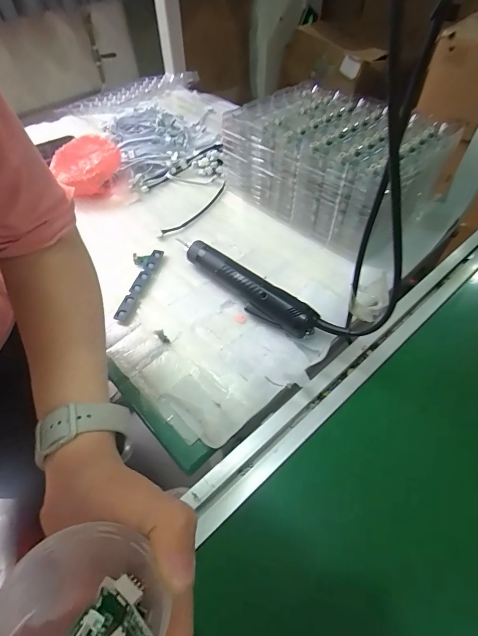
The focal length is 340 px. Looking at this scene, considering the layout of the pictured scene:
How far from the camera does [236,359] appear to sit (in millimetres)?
384

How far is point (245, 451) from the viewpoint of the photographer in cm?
33.0

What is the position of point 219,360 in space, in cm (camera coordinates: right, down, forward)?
(-2.2, 4.9, 38.4)

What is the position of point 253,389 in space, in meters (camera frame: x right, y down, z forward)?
(0.015, 0.076, 0.358)

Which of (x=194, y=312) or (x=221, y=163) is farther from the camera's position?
(x=221, y=163)

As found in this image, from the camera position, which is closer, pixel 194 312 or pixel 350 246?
pixel 194 312

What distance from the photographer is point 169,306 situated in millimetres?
433

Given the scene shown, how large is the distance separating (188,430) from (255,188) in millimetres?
386

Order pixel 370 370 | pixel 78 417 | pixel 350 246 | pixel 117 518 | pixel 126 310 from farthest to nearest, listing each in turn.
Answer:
pixel 350 246 → pixel 126 310 → pixel 370 370 → pixel 78 417 → pixel 117 518

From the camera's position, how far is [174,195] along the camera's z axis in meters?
0.573

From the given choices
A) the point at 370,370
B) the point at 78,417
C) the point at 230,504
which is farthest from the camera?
the point at 370,370

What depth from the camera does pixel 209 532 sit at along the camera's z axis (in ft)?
0.956

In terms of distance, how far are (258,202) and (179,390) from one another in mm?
341

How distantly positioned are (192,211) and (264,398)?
0.336 m

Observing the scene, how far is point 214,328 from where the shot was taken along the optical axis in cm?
41.3

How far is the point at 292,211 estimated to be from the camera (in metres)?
0.520

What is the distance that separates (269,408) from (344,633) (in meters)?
0.242

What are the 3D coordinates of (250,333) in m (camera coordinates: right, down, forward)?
(0.014, 0.019, 0.408)

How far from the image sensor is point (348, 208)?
446mm

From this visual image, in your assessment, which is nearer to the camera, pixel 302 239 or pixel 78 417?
pixel 78 417

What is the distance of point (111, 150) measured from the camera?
57.1 cm

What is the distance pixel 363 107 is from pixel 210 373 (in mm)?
475

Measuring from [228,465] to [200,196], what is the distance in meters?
0.440
